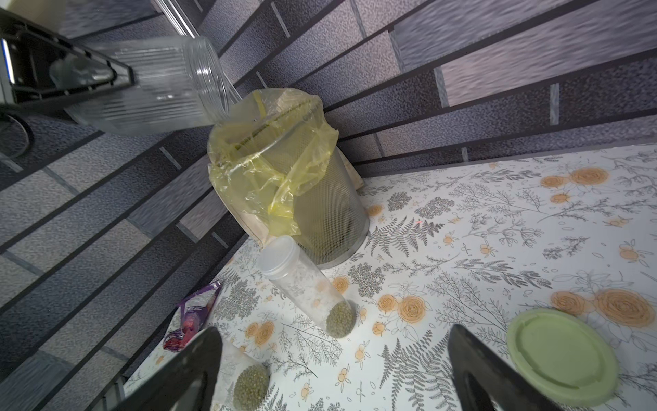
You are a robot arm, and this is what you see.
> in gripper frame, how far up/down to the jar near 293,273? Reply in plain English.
Shift 10.5 cm down.
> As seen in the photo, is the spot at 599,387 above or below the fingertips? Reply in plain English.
In the photo, the spot at 599,387 is below the fingertips.
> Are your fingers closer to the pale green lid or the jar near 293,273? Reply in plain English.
Closer one's the jar.
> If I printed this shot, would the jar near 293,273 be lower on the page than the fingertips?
No.
